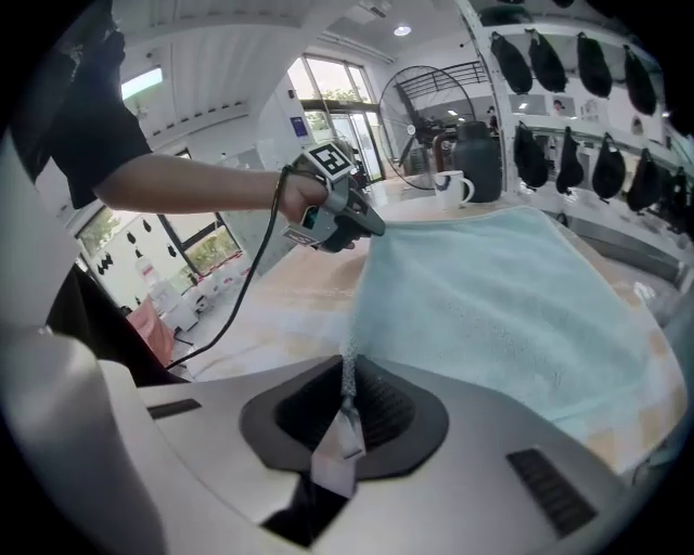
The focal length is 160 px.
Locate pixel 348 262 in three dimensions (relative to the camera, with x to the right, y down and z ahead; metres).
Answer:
(-0.004, -0.025, 0.316)

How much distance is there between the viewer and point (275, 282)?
1.130ft

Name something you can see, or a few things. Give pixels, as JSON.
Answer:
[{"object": "towel", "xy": [510, 292]}]

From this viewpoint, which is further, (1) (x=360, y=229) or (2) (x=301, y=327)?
(1) (x=360, y=229)

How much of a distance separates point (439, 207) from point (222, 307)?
108.45 inches

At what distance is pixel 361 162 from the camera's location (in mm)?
3785

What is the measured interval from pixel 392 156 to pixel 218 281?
19.470 feet

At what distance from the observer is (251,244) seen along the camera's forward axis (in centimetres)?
232.9

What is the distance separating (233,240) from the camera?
2.676 metres

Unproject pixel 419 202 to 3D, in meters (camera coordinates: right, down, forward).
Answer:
(0.230, -0.247, 0.500)

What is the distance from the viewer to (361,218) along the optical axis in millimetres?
270

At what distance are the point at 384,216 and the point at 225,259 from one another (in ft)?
10.289

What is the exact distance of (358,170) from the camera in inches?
143.56

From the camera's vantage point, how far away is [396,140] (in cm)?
435.1

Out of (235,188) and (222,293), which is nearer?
(235,188)

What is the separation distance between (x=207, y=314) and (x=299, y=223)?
114.22 inches

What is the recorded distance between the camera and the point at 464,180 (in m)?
0.313

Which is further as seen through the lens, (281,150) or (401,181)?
(401,181)
